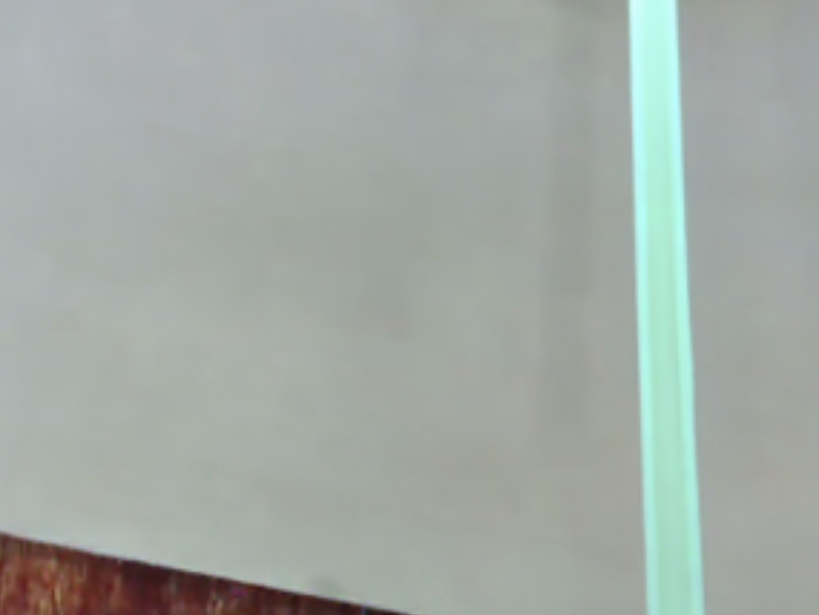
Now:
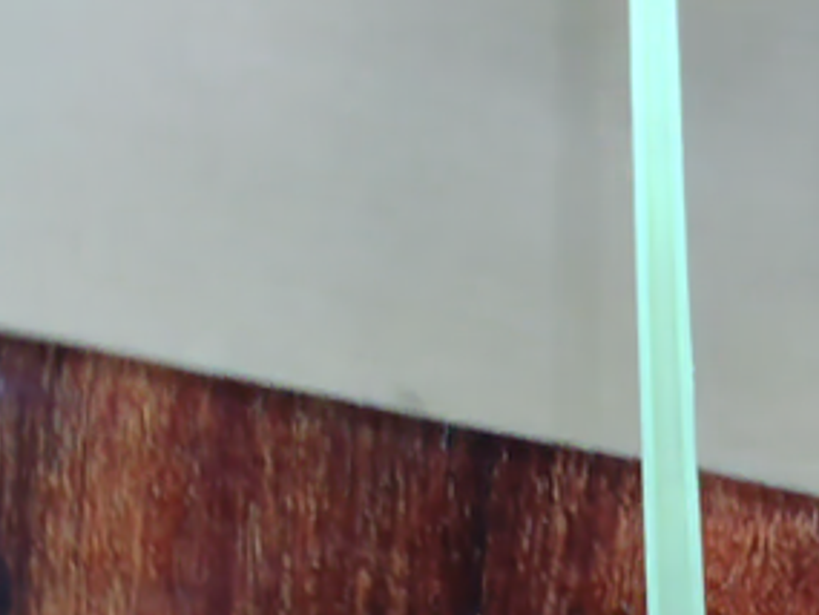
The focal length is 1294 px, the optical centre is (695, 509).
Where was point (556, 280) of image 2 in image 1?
[474, 467]
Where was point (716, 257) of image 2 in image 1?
[636, 446]
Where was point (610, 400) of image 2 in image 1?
[529, 585]
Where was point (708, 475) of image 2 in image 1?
out of view
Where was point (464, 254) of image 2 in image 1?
[380, 441]
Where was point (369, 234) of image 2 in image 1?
[282, 420]
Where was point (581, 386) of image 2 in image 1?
[500, 571]
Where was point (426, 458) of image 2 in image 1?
out of view
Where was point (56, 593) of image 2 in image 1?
out of view
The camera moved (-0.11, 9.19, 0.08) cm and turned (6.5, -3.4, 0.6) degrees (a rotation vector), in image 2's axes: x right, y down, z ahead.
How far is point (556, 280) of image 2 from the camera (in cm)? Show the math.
Same point in image 1: (474, 467)
Lens distortion: small
With the camera's turn undone = (474, 467) rotated by (-6.5, 3.4, -0.6) degrees = (552, 616)
Shift in y = 616 - 280 = 336 px
Pixels from centre = 616 - 509 = 107 px
Depth = (focal length * move down - pixels from centre * move ahead) / shift = (1294 * 9.19 - 107 * 0.08) / 336 = (11891.86 - 8.56) / 336 = 11883.3 / 336 = 35.4 cm
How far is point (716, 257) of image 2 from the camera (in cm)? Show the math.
Same point in image 1: (636, 446)
Lens distortion: small
With the camera's turn undone = (636, 446) rotated by (-6.5, 3.4, -0.6) degrees = (713, 593)
Shift in y = 593 - 257 = 336 px
Pixels from centre = 593 - 509 = 84 px
Depth = (focal length * move down - pixels from centre * move ahead) / shift = (1294 * 9.19 - 84 * 0.08) / 336 = (11891.86 - 6.72) / 336 = 11885.14 / 336 = 35.4 cm
